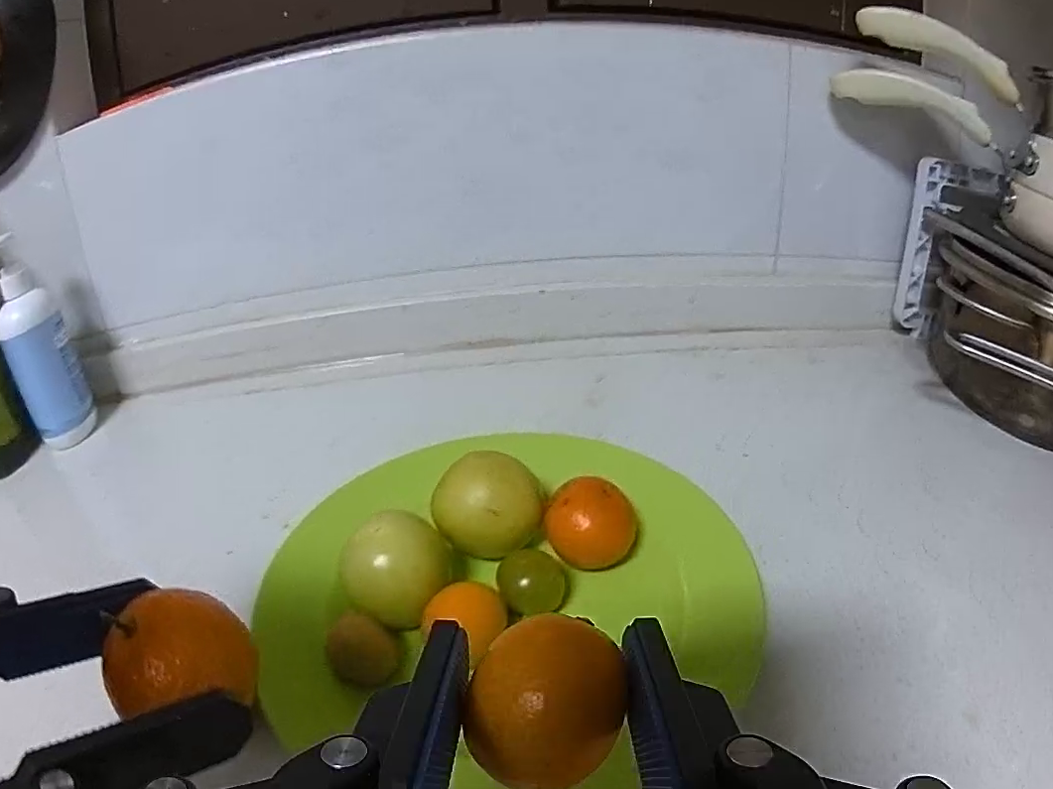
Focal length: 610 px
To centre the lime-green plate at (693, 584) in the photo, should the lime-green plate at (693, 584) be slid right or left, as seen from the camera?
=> Left.
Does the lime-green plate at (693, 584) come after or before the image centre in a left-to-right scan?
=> After.
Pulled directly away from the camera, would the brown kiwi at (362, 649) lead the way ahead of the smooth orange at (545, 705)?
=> Yes.
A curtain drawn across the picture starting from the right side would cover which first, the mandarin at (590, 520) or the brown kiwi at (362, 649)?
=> The mandarin.
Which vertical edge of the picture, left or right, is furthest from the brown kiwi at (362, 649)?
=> Right.
